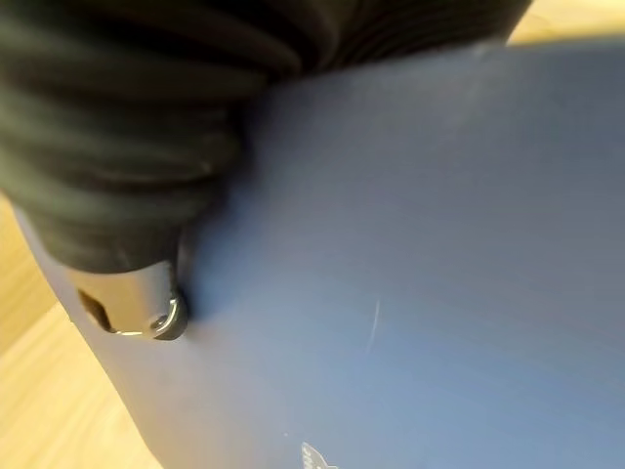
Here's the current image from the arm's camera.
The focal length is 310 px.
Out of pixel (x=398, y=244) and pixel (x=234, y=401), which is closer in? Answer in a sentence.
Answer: Pixel (x=398, y=244) is nearer the lens.
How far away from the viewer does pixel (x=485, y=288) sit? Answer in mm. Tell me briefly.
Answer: Close to 61 mm.
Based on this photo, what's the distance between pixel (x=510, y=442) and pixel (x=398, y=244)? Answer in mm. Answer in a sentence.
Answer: That's roughly 52 mm.
